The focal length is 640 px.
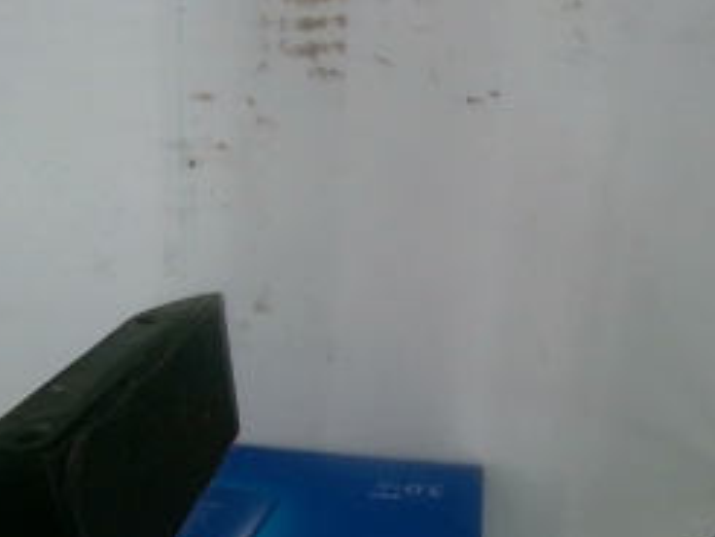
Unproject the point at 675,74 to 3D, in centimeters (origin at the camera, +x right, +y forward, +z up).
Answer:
(14.0, 26.2, 8.6)

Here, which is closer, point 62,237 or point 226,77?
point 226,77

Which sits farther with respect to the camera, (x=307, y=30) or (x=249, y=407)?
(x=249, y=407)

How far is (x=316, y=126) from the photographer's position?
29.8cm

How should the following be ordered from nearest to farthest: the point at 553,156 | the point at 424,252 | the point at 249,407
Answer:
1. the point at 553,156
2. the point at 424,252
3. the point at 249,407

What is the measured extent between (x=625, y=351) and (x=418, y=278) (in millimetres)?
106

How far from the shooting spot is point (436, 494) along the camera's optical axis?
29.2cm

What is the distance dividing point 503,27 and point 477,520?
0.217m

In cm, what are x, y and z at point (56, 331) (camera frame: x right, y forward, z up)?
(-14.9, 34.6, -3.2)

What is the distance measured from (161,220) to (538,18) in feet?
0.651

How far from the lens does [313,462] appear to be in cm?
32.1

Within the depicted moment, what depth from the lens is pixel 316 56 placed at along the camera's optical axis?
0.291 meters

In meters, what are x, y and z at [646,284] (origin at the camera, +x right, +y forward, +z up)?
(0.136, 0.282, -0.008)

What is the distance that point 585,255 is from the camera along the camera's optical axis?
28.5cm

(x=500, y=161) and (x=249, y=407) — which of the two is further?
(x=249, y=407)

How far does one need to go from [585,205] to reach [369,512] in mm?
169

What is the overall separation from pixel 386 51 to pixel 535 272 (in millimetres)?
122

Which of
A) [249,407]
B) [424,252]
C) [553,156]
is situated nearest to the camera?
[553,156]

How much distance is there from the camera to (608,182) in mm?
277

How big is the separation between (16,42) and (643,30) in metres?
0.284

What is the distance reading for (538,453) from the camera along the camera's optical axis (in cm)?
30.9

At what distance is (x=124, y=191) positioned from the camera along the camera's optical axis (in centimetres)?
32.3

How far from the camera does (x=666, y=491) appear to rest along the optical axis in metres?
0.300
